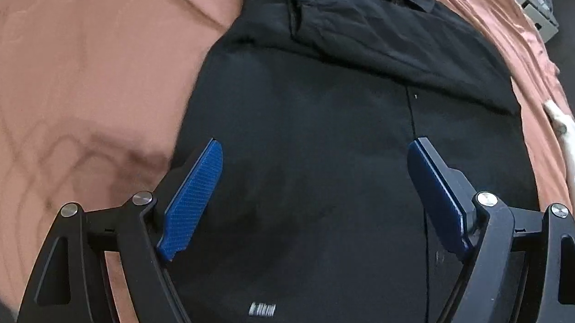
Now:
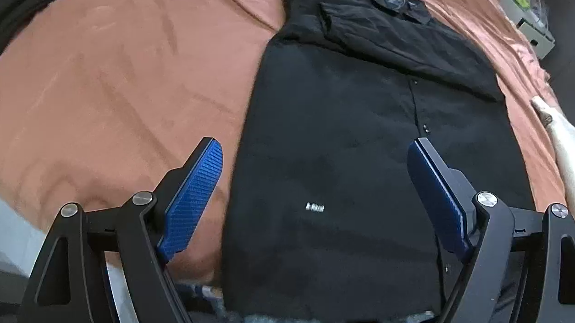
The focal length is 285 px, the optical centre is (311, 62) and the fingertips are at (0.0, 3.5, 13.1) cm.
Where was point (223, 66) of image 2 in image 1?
[144, 89]
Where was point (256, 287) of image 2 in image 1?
out of view
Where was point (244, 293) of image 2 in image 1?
out of view
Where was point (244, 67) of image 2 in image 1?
[173, 90]
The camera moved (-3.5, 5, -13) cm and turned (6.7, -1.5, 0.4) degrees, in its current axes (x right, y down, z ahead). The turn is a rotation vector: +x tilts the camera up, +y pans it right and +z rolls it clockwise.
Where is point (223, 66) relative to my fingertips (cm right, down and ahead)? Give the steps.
Same point in image 1: (144, 89)
Lens distortion: too large to triangulate
Depth by eye ≈ 36.5 cm
Right of the camera ≈ -11.8 cm
Down from the camera ≈ 0.5 cm
From the fingertips = (right, down, depth) - fingertips = (-11.8, 0.5, 36.5) - (0.0, 3.5, 13.1) = (-11.8, -3.0, 23.4) cm
Between the fingers? no
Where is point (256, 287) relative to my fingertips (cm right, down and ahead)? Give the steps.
Same point in image 1: out of view, so can't triangulate
Depth by eye ≈ 17.9 cm
Right of the camera ≈ -4.6 cm
Down from the camera ≈ 18.8 cm
From the fingertips = (right, down, depth) - fingertips = (-4.6, 18.8, 17.9) - (0.0, 3.5, 13.1) = (-4.6, 15.3, 4.8) cm
Between the fingers? no
